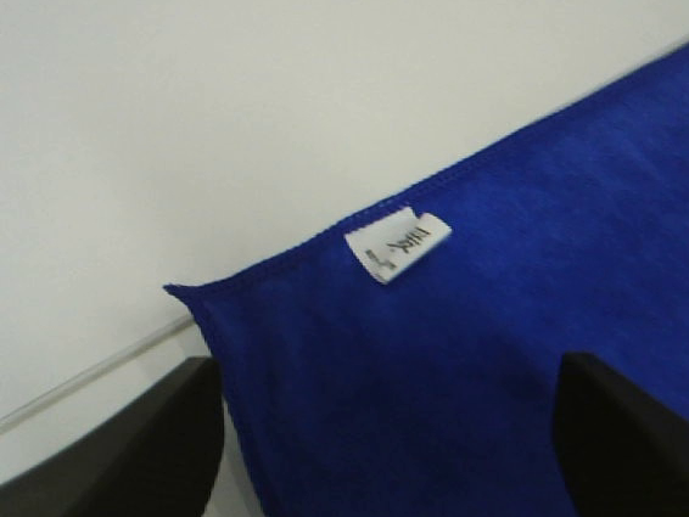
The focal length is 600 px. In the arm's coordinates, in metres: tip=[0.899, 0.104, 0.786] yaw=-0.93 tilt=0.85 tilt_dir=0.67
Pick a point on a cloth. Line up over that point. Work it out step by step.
Cloth: pixel (549, 292)
Where the gripper would land: (387, 447)
Offset right in the image: about 0.053 m
Offset up in the image: about 0.049 m
Image right, in the arm's axes = (cos(yaw), sin(yaw)) = (cos(-0.93), sin(-0.93)) = (0.598, -0.802)
Image up, in the arm's axes = (-sin(yaw), cos(yaw)) = (0.802, 0.598)
Move = offset right * image right + offset up * image up = 0.053 * (0.598, -0.802) + 0.049 * (0.802, 0.598) = (0.071, -0.013) m
Target = tip + move = (0.899, 0.104) + (0.071, -0.013) = (0.970, 0.091) m
Distance to move = sqrt(0.071^2 + (-0.013)^2) = 0.072 m
Lined up before the move (within 0.02 m)? 0.072 >= 0.02, so no
